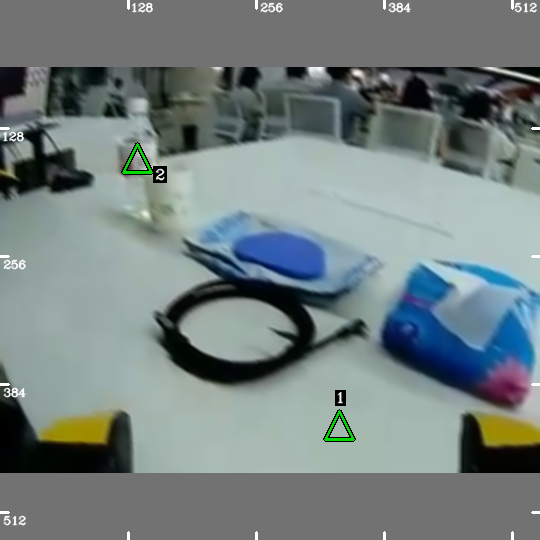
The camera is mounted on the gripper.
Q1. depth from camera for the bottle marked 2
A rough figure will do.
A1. roughly 482 millimetres

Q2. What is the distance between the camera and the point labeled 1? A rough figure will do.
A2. roughly 223 millimetres

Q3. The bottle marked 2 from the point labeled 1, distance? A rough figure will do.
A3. roughly 443 millimetres

